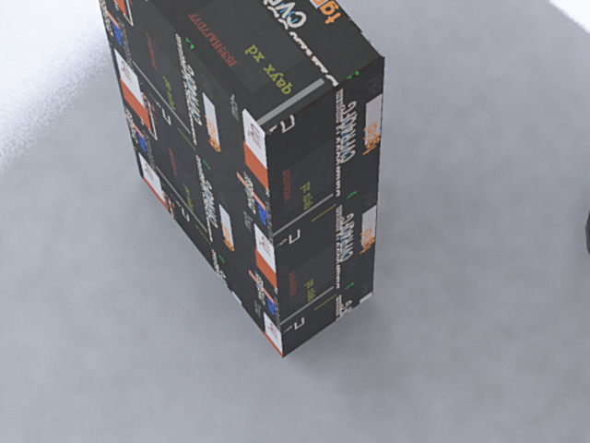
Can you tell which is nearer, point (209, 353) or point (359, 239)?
point (359, 239)

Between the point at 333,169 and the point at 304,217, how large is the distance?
2.2 centimetres

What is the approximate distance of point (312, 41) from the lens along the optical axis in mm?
453

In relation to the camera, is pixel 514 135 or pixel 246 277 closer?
pixel 246 277

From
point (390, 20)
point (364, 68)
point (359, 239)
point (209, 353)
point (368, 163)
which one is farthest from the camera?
point (390, 20)

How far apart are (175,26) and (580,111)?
8.68 inches

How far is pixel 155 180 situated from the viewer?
0.605m

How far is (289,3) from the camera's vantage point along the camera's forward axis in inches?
18.02

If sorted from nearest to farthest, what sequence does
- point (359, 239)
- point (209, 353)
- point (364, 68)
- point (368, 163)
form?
point (364, 68), point (368, 163), point (359, 239), point (209, 353)

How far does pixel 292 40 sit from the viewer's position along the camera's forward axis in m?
0.453

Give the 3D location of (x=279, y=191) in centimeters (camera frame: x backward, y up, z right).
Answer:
(-47.7, 0.8, -0.4)

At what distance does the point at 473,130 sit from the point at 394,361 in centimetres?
9.1

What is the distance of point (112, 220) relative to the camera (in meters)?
0.619

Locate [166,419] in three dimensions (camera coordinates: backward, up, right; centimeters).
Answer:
(-58.9, -6.6, -4.3)

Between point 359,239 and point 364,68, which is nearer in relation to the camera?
point 364,68

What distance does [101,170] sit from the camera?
62.7 cm

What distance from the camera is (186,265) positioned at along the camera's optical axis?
2.006ft

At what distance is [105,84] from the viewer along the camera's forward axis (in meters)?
0.640

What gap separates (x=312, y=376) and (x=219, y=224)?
0.232ft

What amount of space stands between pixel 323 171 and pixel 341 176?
13 millimetres

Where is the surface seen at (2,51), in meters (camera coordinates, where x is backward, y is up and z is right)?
(-0.647, 0.062, -0.107)

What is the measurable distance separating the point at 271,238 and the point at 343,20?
7.6cm

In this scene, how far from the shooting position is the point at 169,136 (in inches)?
21.32
